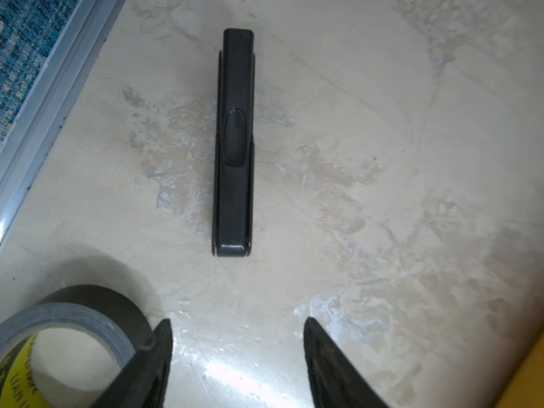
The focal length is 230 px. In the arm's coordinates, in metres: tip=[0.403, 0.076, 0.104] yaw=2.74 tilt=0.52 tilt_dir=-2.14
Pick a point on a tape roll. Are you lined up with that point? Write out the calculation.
Tape roll: at (53, 349)
Where the gripper would land: (232, 272)
Gap right in the picture ≈ -0.133 m
Gap up in the picture ≈ -0.051 m
Picture right, in the arm's axes = (cos(yaw), sin(yaw)) = (cos(2.74), sin(2.74)) = (-0.920, 0.391)
Picture up, in the arm's axes = (-sin(yaw), cos(yaw)) = (-0.391, -0.920)
Move = gap right × picture right + gap up × picture up = -0.133 × (-0.920, 0.391) + (-0.051) × (-0.391, -0.920) = (0.142, -0.005) m
New position = tip + move = (0.403, 0.076) + (0.142, -0.005) = (0.545, 0.071) m
Length of the move = √(0.142² + (-0.005)²) = 0.142 m
Lined up (within 0.02 m)? 0.142 ≥ 0.02, so no
